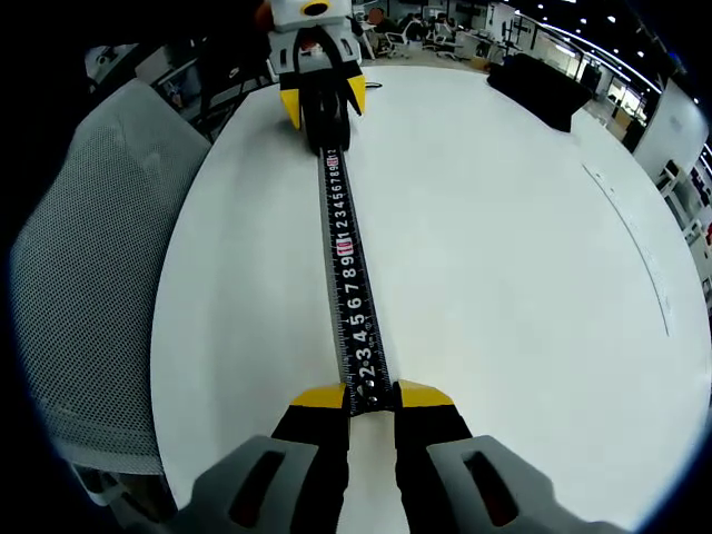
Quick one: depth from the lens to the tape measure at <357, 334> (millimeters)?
131 mm.
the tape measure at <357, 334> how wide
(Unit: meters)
0.026 m.
